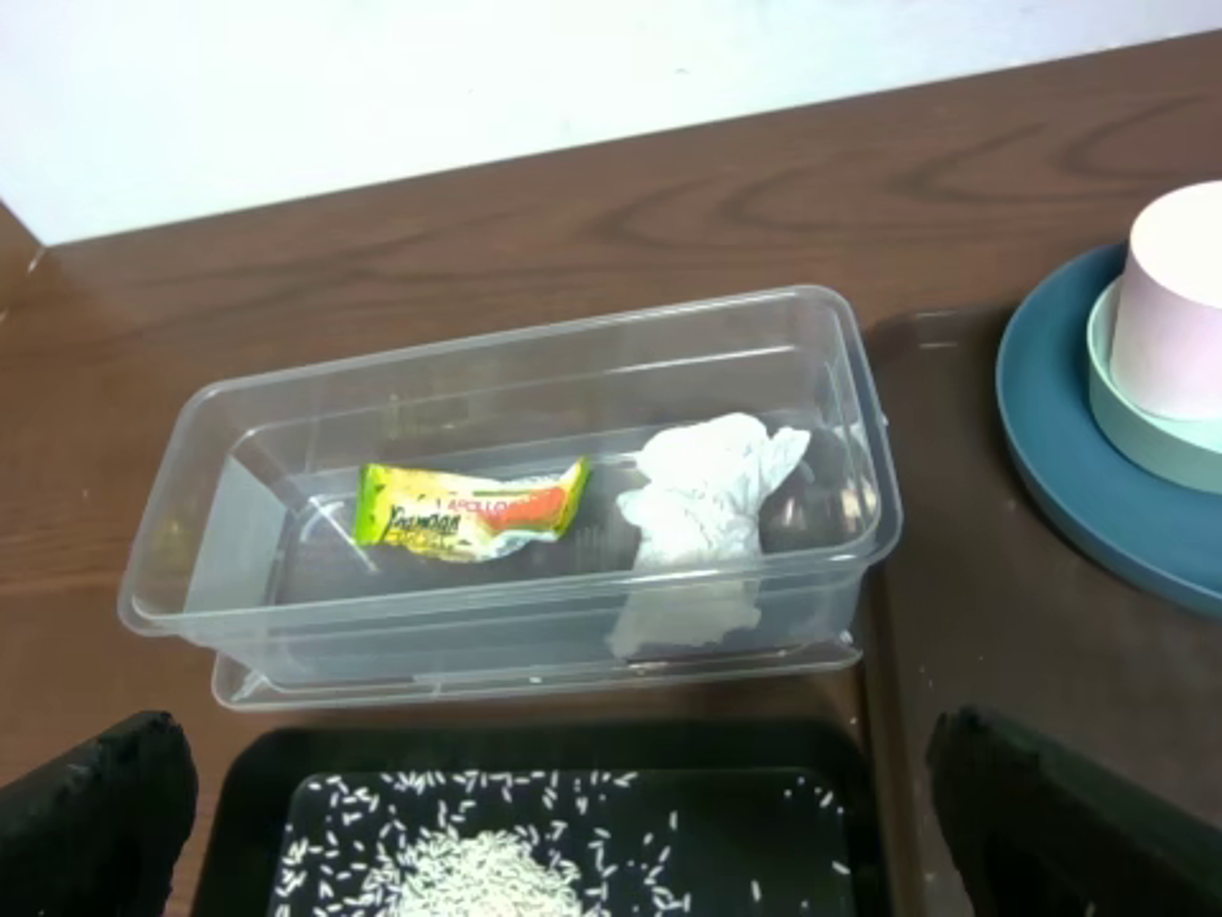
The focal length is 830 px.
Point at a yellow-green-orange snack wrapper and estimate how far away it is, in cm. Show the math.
Position in the image: (456, 518)
Endpoints: (470, 477), (472, 561)
Size in the image = sqrt((472 - 470)^2 + (561 - 477)^2) = 84 px
Real size ≈ 4.5 cm
Depth = focal length * real size / size in the image = 830 * 4.5 / 84 = 44.5 cm
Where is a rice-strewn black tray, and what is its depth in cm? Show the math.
Position in the image: (734, 780)
Endpoints: (217, 820), (874, 817)
Size in the image = sqrt((874 - 217)^2 + (820 - 817)^2) = 657 px
Real size ≈ 27.9 cm
Depth = focal length * real size / size in the image = 830 * 27.9 / 657 = 35.2 cm
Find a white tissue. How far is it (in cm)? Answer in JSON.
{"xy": [716, 467], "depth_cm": 39.4}
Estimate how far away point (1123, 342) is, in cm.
35.7
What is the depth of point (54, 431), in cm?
59.0
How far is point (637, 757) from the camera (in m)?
0.358
